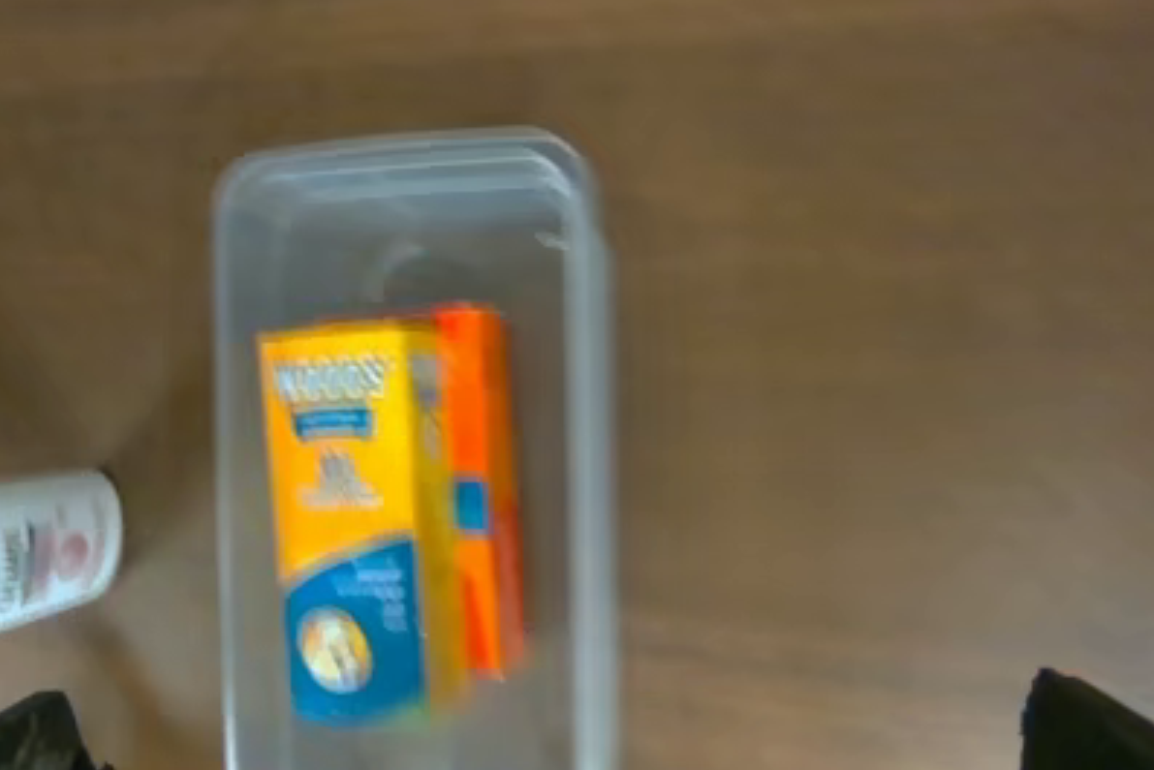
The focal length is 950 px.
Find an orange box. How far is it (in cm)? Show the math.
Position in the image: (475, 385)
Edges: (468, 307), (499, 675)
Apparent span = sqrt((499 - 468)**2 + (675 - 307)**2) = 369 px
Real span ~ 14.7 cm
Depth = focal length * real span / apparent span = 950 * 14.7 / 369 = 37.8 cm
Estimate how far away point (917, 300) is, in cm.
36.7
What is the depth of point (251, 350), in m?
0.355
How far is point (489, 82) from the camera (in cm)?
41.1
